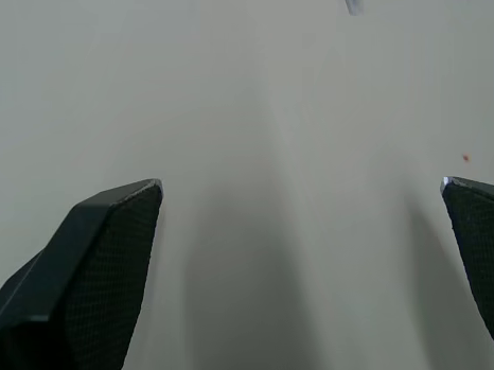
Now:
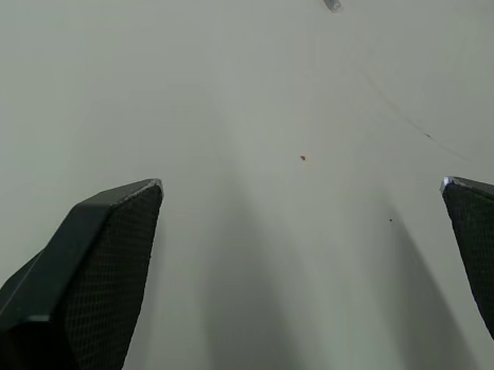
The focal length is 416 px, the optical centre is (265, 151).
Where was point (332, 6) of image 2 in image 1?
out of view
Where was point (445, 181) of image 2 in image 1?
on the gripper
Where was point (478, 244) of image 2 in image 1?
on the gripper
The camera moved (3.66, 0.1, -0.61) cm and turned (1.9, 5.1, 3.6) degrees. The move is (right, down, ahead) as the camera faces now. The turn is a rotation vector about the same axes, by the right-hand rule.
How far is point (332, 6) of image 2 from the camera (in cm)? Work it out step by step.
Match in image 1: out of view, so can't triangulate
Depth by eye ~ 17.6 cm
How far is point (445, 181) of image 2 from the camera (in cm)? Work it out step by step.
Match in image 1: it moves with the camera, so can't triangulate
Depth by eye ~ 10.0 cm
